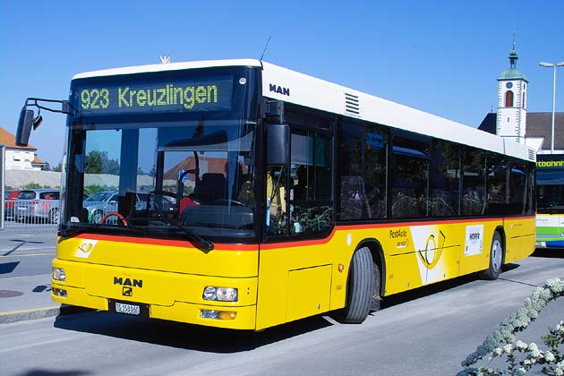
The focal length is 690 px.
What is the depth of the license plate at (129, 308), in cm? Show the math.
Opposite edges: (114, 307), (140, 310)
Physical size ≈ 25.3 cm
Size in pixels = √((140 − 114)² + (310 − 307)²) = 26 px
Distance from the camera = focal length × physical size / size in pixels = 690 × 25.3 / 26 = 671.4 cm
